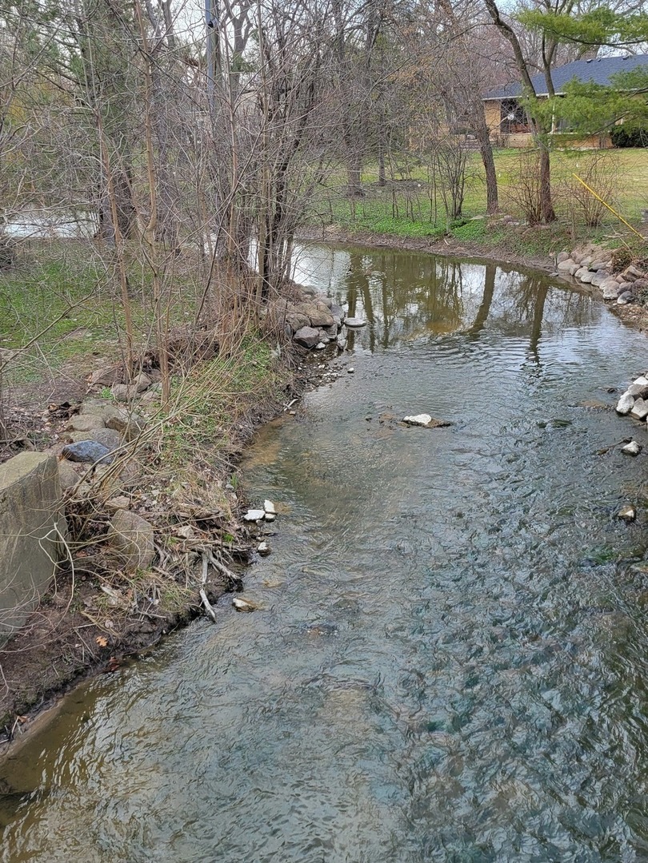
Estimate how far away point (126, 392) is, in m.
7.680
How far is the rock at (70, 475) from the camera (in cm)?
535.9
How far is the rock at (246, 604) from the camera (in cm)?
517.6
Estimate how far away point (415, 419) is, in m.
8.352
